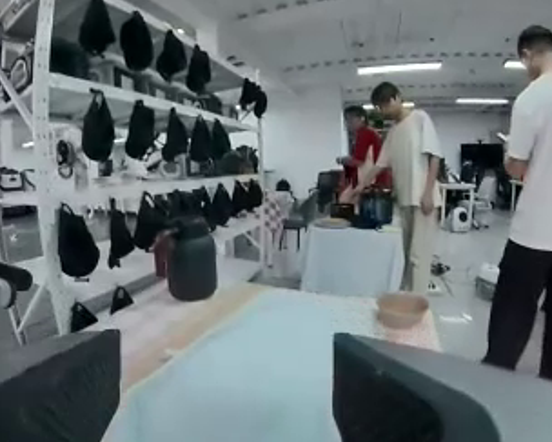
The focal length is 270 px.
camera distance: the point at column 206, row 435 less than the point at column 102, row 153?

Yes.

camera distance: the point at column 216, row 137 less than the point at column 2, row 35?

No.

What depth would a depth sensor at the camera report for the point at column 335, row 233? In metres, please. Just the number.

1.92

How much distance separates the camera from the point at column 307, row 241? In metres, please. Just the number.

2.01

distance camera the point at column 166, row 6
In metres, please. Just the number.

1.96

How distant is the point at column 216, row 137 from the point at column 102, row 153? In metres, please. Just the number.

0.87

